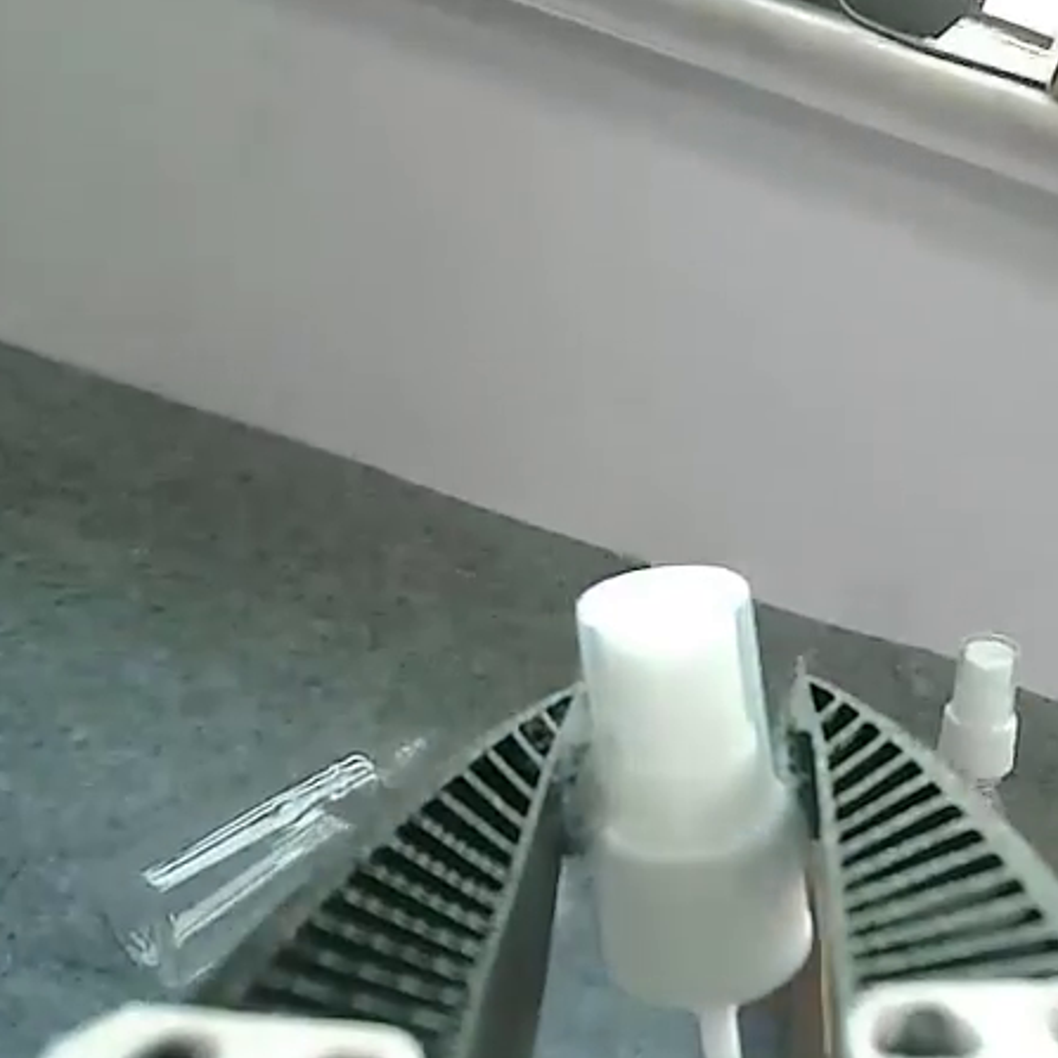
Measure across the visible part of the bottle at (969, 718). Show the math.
Real size: about 2.3 cm
Edge pixels: (943, 714), (1017, 727)
Size in the image = sqrt((1017 - 943)^2 + (727 - 714)^2) = 75 px
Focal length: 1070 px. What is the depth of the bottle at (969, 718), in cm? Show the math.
Depth = focal length * real size / size in the image = 1070 * 2.3 / 75 = 32.8 cm
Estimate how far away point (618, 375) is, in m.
0.50
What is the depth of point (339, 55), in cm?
44.7
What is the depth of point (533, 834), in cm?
10.7
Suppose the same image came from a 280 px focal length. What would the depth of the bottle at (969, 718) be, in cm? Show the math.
Depth = focal length * real size / size in the image = 280 * 2.3 / 75 = 8.6 cm
